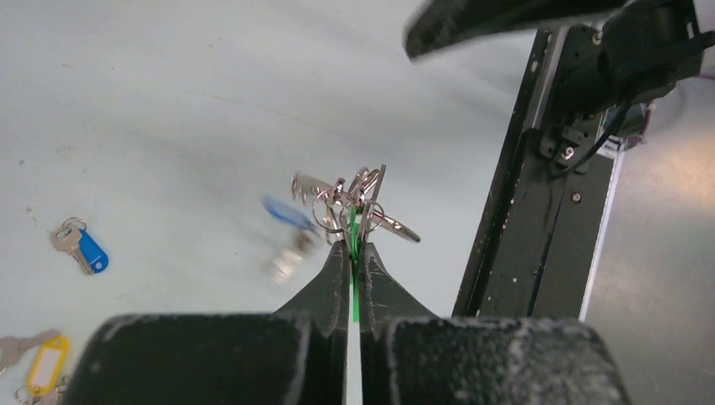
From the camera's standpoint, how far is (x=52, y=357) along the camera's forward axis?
0.318 m

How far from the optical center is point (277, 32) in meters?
0.407

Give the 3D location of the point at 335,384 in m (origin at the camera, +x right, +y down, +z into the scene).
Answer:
(-0.004, 0.029, 0.057)

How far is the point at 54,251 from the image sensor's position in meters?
0.335

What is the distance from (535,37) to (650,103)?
175 millimetres

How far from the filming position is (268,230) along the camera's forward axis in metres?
0.373

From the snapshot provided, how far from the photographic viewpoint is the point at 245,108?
38.7cm

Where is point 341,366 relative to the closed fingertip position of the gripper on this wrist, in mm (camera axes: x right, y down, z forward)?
(-1, 6, -94)

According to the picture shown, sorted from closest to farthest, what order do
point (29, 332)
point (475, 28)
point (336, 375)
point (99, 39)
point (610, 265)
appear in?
point (336, 375) → point (475, 28) → point (29, 332) → point (99, 39) → point (610, 265)

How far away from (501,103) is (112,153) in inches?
17.18

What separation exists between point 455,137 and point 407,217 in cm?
11.3

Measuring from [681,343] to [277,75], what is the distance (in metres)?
0.574

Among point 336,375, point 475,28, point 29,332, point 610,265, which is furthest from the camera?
point 610,265

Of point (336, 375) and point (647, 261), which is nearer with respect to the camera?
point (336, 375)

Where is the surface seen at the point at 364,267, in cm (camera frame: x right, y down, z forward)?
(0.1, 1.9, 11.1)

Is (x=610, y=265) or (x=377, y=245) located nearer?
(x=377, y=245)

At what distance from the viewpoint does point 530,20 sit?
129 mm

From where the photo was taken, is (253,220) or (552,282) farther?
(552,282)

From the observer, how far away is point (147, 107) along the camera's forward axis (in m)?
0.369

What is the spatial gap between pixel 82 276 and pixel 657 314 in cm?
63.2

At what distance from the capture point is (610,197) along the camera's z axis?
0.450m

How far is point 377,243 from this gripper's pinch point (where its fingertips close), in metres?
0.245

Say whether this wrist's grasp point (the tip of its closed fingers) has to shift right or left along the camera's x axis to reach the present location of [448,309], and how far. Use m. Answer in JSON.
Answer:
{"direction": "right", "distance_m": 0.099}

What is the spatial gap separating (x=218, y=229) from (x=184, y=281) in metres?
0.059

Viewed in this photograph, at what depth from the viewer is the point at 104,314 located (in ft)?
1.097

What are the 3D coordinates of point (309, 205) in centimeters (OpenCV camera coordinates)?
(-5.3, 0.3, 38.5)

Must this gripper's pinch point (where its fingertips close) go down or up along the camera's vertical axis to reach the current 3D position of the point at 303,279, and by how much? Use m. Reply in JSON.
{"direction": "down", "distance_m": 0.059}
